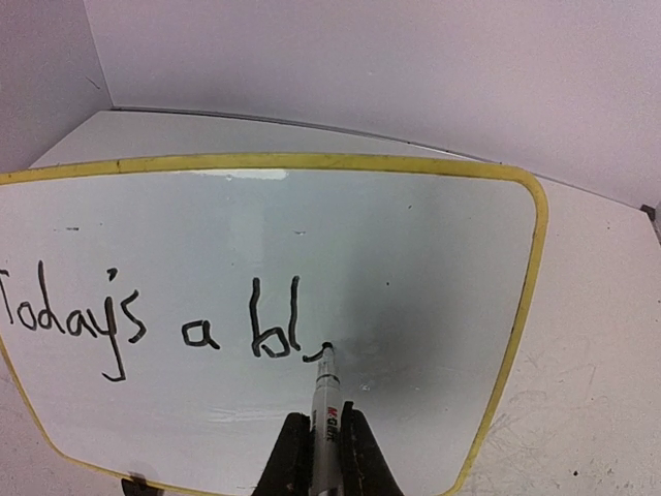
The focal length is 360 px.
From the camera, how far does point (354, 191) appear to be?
12.6 centimetres

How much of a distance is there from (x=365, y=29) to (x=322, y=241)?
447 mm

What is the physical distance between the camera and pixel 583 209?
41.7cm

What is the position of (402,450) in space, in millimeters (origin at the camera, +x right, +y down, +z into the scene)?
(43, 109, 169)

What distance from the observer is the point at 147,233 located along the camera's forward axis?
131 millimetres

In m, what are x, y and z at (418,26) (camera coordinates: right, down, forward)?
(0.133, -0.307, 0.415)

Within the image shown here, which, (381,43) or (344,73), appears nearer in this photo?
(381,43)

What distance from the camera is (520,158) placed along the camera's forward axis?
49.9 cm

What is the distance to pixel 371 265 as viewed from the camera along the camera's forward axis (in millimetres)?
135

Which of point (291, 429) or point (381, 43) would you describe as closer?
point (291, 429)

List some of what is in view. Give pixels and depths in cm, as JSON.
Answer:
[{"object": "marker", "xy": [325, 388], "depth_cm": 11.1}]

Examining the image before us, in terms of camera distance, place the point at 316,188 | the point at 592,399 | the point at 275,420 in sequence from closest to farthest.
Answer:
the point at 316,188 < the point at 275,420 < the point at 592,399

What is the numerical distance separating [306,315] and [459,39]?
0.45 m

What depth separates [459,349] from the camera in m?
0.15

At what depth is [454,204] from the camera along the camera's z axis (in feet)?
0.42

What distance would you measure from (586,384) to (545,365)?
0.05 meters

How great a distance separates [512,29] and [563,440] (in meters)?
0.48

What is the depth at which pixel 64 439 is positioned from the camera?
18.0cm
